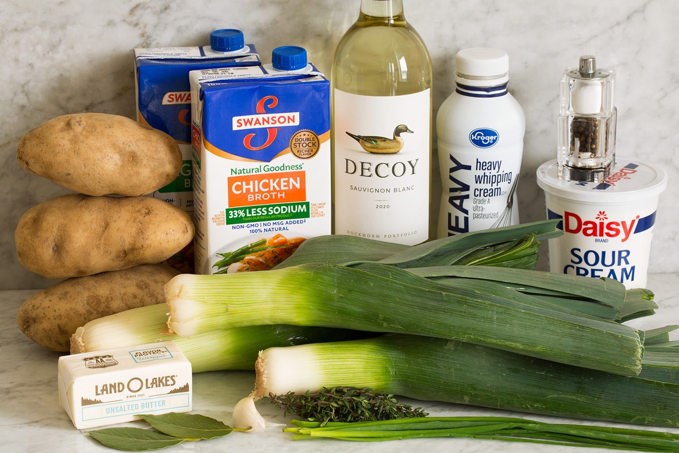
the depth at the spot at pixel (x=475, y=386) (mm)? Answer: 779 millimeters or so.
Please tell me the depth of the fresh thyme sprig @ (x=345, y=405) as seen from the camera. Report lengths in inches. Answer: 30.1 inches or so.
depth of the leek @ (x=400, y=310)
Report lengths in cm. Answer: About 77.2 centimeters from the camera.
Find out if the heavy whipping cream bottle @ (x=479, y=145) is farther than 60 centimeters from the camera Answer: Yes.
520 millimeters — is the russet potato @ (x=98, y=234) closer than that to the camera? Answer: No.
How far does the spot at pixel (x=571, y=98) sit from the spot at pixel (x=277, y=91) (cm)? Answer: Around 23.4 centimeters.
